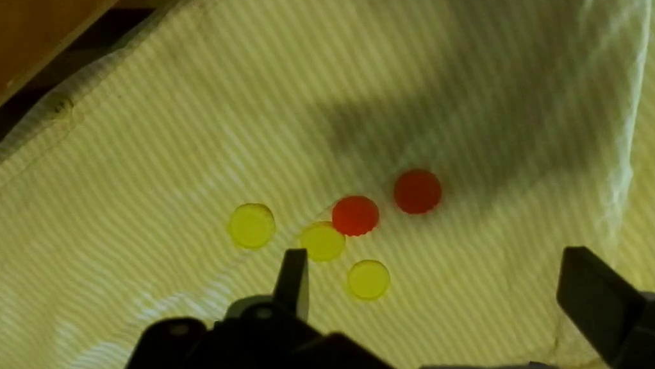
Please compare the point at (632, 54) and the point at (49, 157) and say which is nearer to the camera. The point at (632, 54).
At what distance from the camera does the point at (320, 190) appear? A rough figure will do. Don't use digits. Three hundred twenty millimetres.
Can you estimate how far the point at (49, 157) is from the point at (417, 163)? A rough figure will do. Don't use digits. Two hundred forty-nine millimetres.
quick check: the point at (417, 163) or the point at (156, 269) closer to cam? The point at (417, 163).
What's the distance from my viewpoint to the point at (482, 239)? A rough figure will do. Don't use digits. Three hundred twenty-four millimetres.
